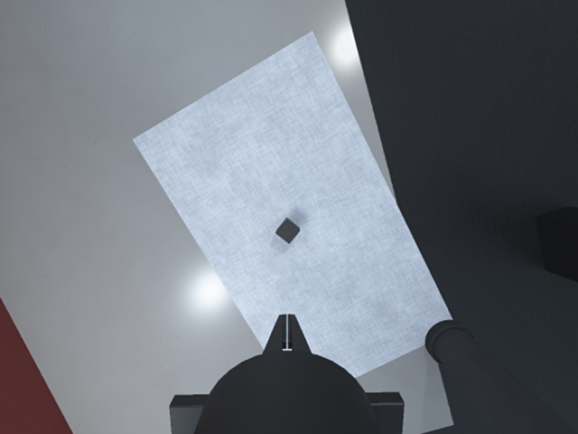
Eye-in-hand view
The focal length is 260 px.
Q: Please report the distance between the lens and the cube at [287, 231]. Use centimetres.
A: 44.7 cm
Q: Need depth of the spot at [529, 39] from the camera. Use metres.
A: 1.140 m
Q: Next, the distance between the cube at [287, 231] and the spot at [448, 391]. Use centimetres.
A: 162.3 cm
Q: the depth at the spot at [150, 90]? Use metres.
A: 0.440 m
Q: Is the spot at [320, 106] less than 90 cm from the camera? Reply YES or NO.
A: YES
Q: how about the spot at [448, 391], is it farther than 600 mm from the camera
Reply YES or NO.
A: YES
